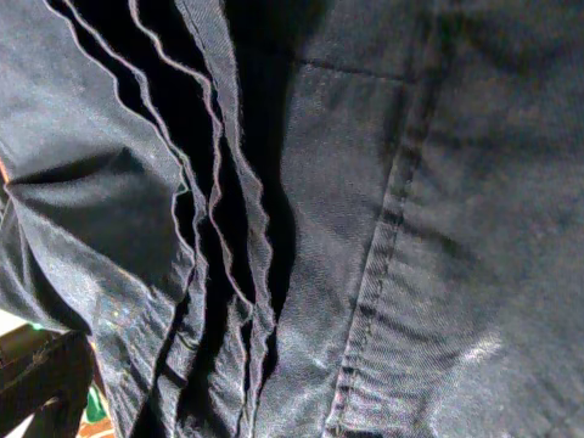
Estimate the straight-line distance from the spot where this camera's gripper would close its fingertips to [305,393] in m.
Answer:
0.060

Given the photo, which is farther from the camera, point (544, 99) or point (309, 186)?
point (309, 186)

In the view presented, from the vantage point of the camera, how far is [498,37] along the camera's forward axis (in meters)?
0.070

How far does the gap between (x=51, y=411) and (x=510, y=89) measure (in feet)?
0.367

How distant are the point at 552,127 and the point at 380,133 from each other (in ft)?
0.111

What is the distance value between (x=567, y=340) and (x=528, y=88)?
0.052 metres

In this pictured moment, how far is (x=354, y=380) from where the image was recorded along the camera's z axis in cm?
12.6

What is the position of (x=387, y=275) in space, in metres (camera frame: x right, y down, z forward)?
(0.026, 0.015, 0.107)

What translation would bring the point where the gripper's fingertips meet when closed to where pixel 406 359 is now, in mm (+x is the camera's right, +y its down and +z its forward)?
(34, 5, 15)

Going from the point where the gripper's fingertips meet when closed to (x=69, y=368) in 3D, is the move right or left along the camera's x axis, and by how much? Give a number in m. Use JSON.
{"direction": "left", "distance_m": 0.047}

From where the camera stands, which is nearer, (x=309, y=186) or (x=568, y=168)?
(x=568, y=168)

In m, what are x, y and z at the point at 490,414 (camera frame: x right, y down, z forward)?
(0.048, 0.047, 0.096)

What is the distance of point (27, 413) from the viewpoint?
0.240 feet

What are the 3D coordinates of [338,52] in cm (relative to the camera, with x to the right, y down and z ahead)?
(1.1, -3.8, 9.0)

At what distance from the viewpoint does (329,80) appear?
3.73 inches

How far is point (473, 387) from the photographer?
0.324 feet

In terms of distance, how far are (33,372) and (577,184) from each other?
107 millimetres

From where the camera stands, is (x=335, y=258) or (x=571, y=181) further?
(x=335, y=258)

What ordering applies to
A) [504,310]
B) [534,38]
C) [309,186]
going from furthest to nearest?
[309,186] > [504,310] > [534,38]

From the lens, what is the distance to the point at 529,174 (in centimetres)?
7.6

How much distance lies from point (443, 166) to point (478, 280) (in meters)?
0.028

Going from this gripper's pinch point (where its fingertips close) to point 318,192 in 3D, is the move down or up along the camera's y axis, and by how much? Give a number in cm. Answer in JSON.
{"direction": "up", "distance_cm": 4.2}

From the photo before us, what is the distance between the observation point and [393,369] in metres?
0.114

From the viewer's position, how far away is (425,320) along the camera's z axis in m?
0.103

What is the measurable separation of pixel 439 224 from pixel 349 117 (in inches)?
1.29

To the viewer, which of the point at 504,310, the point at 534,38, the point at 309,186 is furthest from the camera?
the point at 309,186

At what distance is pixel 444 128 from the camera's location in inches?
3.24
